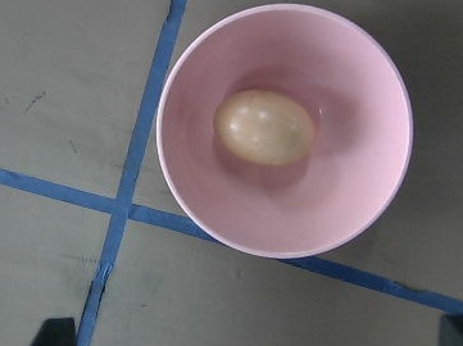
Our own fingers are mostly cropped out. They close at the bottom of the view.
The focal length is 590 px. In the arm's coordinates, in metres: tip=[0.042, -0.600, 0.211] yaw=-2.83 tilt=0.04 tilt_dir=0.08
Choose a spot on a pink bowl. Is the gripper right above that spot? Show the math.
Pink bowl: pixel (302, 51)
Spot straight below the gripper: (239, 179)
Offset right in the image: about 0.037 m
Offset up in the image: about 0.078 m
Image right, in the arm's axes = (cos(yaw), sin(yaw)) = (cos(-2.83), sin(-2.83)) = (-0.952, -0.307)
Image up, in the arm's axes = (-sin(yaw), cos(yaw)) = (0.307, -0.952)
Move = offset right * image right + offset up * image up = 0.037 * (-0.952, -0.307) + 0.078 * (0.307, -0.952) = (-0.011, -0.086) m
Goal = tip + move = (0.042, -0.600) + (-0.011, -0.086) = (0.031, -0.686) m
Distance to move = sqrt((-0.011)^2 + (-0.086)^2) = 0.087 m
Lined up (within 0.02 m)? 0.087 >= 0.02, so no
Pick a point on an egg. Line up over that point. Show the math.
Egg: pixel (262, 124)
Spot straight below the gripper: (239, 179)
Offset right in the image: about 0.013 m
Offset up in the image: about 0.037 m
Image right, in the arm's axes = (cos(yaw), sin(yaw)) = (cos(-2.83), sin(-2.83)) = (-0.952, -0.307)
Image up, in the arm's axes = (-sin(yaw), cos(yaw)) = (0.307, -0.952)
Move = offset right * image right + offset up * image up = 0.013 * (-0.952, -0.307) + 0.037 * (0.307, -0.952) = (-0.001, -0.039) m
Goal = tip + move = (0.042, -0.600) + (-0.001, -0.039) = (0.041, -0.639) m
Distance to move = sqrt((-0.001)^2 + (-0.039)^2) = 0.039 m
Already lined up (within 0.02 m)? 0.039 >= 0.02, so no
